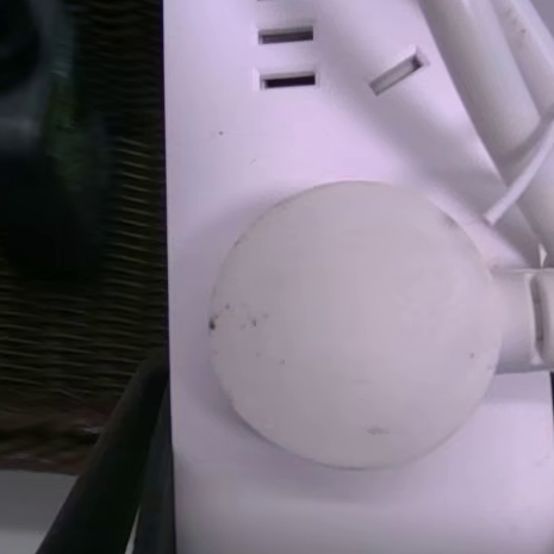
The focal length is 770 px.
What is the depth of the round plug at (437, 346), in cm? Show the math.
Physical size ≈ 2.7 cm
Opposite edges: (398, 464), (473, 241)
Size in pixels = √((473 - 398)² + (464 - 241)²) = 235 px
Depth = focal length × physical size / size in pixels = 770 × 2.7 / 235 = 8.8 cm
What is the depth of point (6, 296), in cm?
33.0
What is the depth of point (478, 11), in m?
0.091
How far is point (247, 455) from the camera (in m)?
0.103
